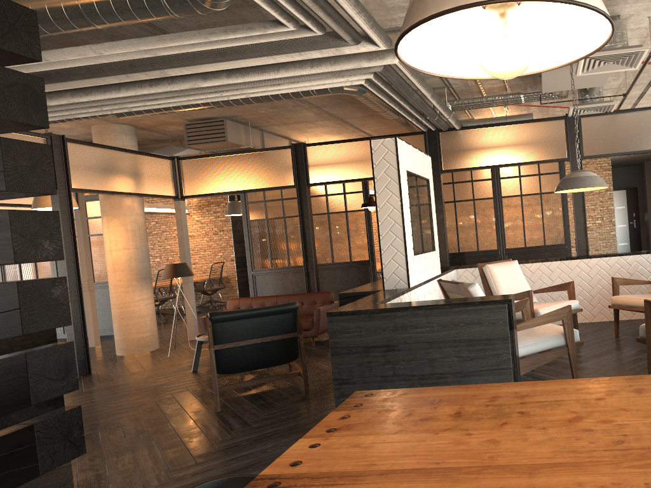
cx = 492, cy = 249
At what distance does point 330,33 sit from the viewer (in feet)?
12.6

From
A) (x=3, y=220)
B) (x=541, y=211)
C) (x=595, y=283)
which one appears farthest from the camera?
(x=541, y=211)

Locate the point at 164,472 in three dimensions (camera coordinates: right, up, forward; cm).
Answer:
(-193, -131, 311)

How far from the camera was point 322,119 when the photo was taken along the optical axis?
25.6 ft

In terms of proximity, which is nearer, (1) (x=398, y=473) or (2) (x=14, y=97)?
(1) (x=398, y=473)

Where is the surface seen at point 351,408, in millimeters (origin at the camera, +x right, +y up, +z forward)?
(-396, -447, 1488)

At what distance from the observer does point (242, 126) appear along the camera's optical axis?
7.50 meters

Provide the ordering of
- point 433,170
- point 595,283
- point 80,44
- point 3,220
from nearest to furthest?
point 3,220, point 80,44, point 595,283, point 433,170

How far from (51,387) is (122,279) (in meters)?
4.82

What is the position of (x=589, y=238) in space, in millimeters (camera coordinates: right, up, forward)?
(2190, 244, 12019)

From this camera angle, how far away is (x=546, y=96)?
671cm

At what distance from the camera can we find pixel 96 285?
922 cm

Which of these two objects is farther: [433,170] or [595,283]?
[433,170]

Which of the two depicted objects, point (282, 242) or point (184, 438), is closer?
point (184, 438)

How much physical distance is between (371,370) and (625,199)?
1204 centimetres

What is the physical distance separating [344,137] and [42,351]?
22.5 ft

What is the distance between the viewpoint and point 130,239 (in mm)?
7132

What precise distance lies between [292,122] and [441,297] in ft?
13.1

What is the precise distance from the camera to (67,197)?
19.8 ft

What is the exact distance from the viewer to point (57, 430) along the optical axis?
299 centimetres

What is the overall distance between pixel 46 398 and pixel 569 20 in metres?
3.51

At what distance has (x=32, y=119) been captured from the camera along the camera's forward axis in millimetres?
2988

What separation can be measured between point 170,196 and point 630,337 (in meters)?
6.70
